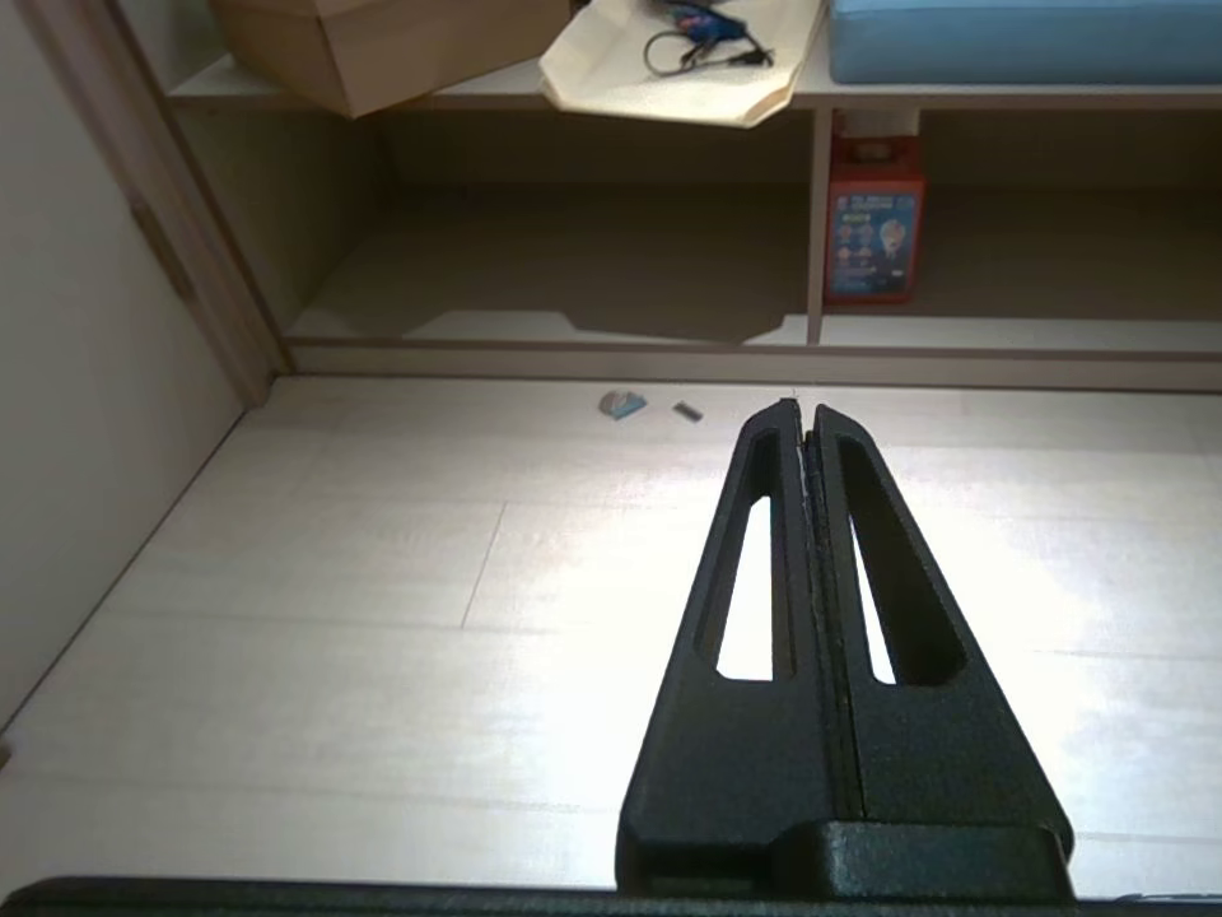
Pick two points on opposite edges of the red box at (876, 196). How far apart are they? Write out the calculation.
Physical span ≈ 22.5 cm
Edges: (872, 301), (879, 139)
Span in the image = √((879 - 872)² + (301 - 139)²) = 162 px
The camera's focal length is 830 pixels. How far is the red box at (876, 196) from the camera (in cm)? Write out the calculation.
Distance from the camera = focal length · physical span / span in the image = 830 · 22.5 / 162 = 115.3 cm
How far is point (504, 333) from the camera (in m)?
1.205
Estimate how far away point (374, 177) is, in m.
1.438
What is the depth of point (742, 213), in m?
1.417
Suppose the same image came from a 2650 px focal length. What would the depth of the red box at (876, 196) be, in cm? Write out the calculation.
Distance from the camera = focal length · physical span / span in the image = 2650 · 22.5 / 162 = 368.1 cm
